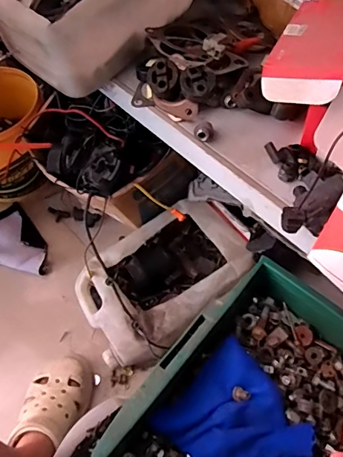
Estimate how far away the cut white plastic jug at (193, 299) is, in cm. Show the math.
Edge pixels: (104, 362), (238, 233)
Actual size ≈ 39.3 cm
Size in pixels = √((238 − 104)² + (362 − 233)²) = 186 px
Focal length ≈ 430 px
Depth = focal length × actual size ÷ size in pixels = 430 × 39.3 ÷ 186 = 90.9 cm
